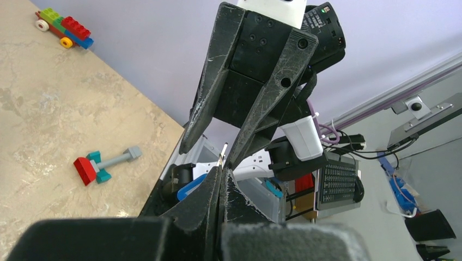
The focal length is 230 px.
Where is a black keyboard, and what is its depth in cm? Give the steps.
Position in the image: (339, 174)
Edges: (335, 201), (340, 163)
Span in the image = √((340 − 335)² + (201 − 163)²) = 38 px
Real span ≈ 12.3 cm
Distance from the camera = focal length × real span / span in the image = 230 × 12.3 / 38 = 74.4 cm
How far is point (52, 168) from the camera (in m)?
0.509
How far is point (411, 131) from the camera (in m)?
0.581
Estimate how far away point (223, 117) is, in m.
0.229
